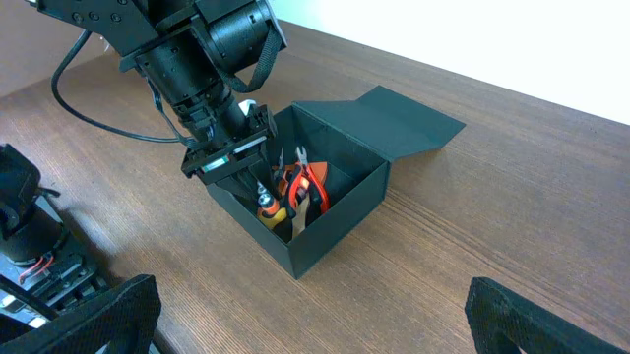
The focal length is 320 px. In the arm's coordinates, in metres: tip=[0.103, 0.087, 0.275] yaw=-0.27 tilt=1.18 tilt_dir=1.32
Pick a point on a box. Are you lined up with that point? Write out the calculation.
Box: pixel (357, 134)
Spot straight below the gripper: below the image
Gap right in the image ≈ 0.052 m
Gap up in the image ≈ 0.326 m
Image right, in the arm's axes = (cos(yaw), sin(yaw)) = (cos(-0.27), sin(-0.27)) = (0.964, -0.267)
Image up, in the arm's axes = (-sin(yaw), cos(yaw)) = (0.267, 0.964)
Move = gap right × image right + gap up × image up = 0.052 × (0.964, -0.267) + 0.326 × (0.267, 0.964) = (0.137, 0.300) m
Goal = tip + move = (0.103, 0.087) + (0.137, 0.300) = (0.240, 0.387) m
Length of the move = √(0.137² + 0.300²) = 0.330 m
Lined up (within 0.02 m)? 0.330 ≥ 0.02, so no
